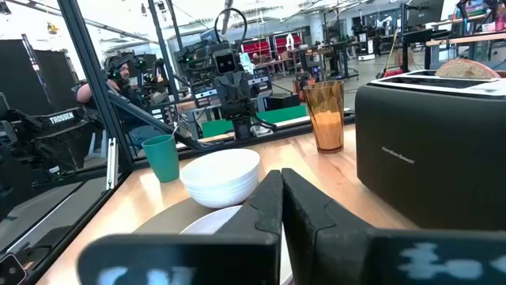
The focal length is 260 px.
- The bowl at (229, 183): still ahead of the fingertips after they advance 49 centimeters in the direction they face? Write 1 for yes and 0 for no.
- 0
- Relative to the hand, does the bowl at (229, 183) fall on the left or right?
- Left.
